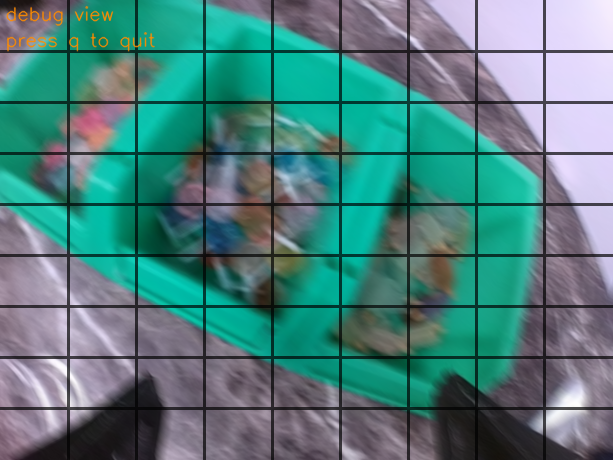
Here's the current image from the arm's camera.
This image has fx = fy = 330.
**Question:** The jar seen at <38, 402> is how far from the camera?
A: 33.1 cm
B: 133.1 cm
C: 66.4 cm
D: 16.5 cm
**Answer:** D

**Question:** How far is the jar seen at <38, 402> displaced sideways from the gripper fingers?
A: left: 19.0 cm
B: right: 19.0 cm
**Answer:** A

